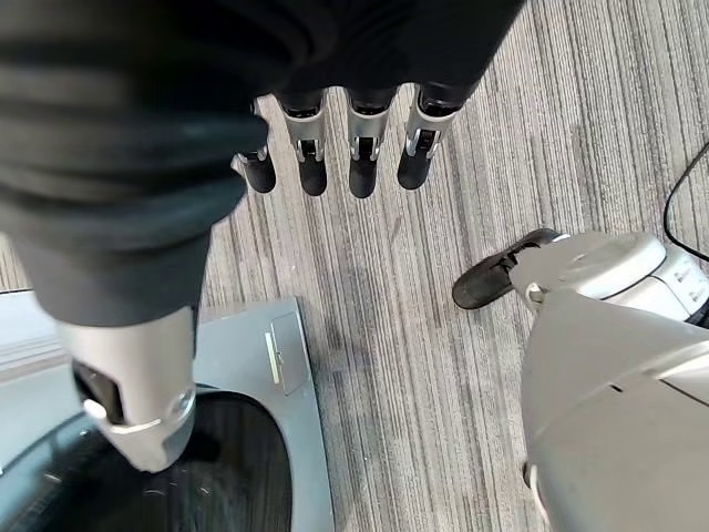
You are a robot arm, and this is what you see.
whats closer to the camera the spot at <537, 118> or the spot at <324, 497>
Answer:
spot at <537, 118>
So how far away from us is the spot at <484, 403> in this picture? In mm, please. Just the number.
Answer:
616
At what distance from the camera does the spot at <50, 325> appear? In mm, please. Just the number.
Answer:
369
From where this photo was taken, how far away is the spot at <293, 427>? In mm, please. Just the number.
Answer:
606
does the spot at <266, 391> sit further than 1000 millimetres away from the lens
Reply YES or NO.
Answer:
NO
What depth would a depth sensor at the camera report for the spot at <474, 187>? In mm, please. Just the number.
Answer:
595
